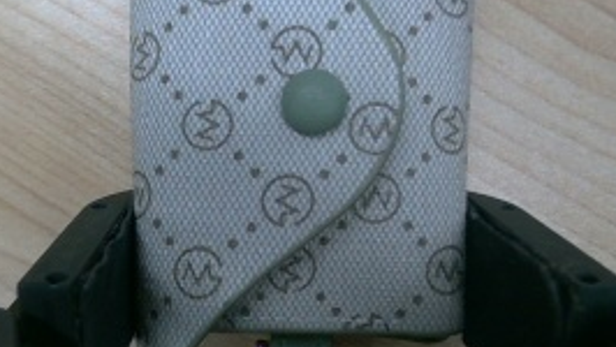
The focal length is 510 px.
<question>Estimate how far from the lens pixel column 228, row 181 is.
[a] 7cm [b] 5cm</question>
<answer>[a] 7cm</answer>
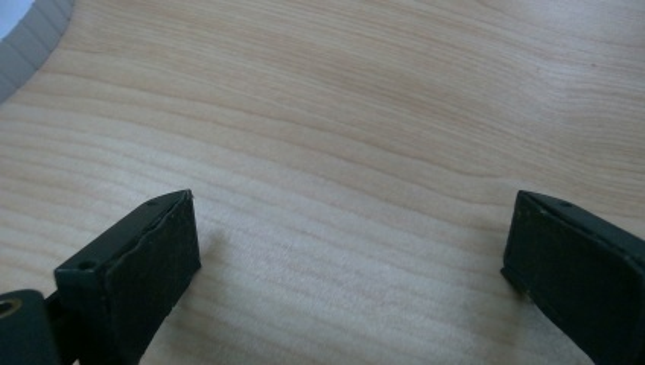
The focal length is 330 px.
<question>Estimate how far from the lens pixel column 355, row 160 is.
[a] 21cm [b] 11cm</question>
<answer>[b] 11cm</answer>
